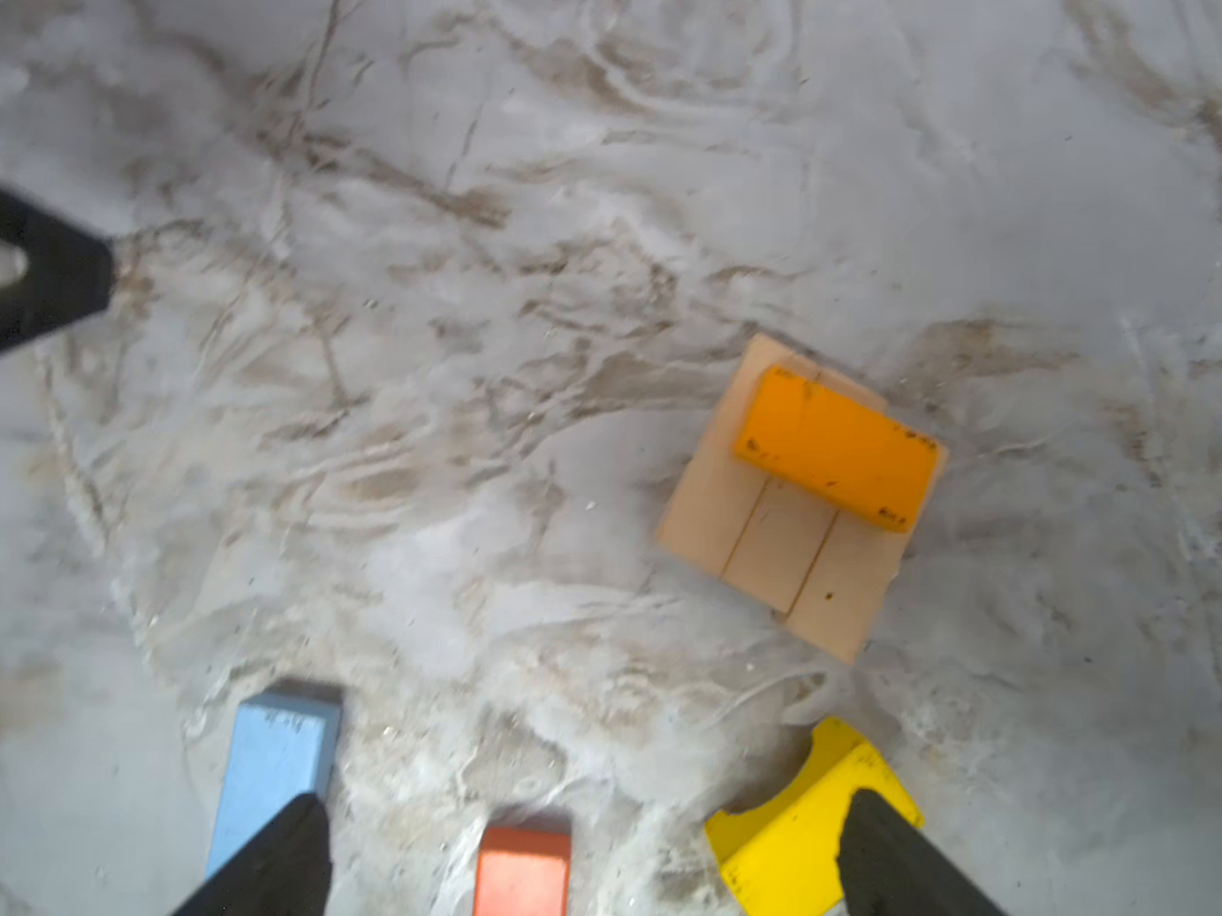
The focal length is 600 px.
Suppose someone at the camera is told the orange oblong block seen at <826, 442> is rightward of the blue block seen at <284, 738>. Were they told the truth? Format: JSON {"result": "yes"}
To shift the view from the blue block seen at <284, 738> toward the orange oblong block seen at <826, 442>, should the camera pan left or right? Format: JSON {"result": "right"}
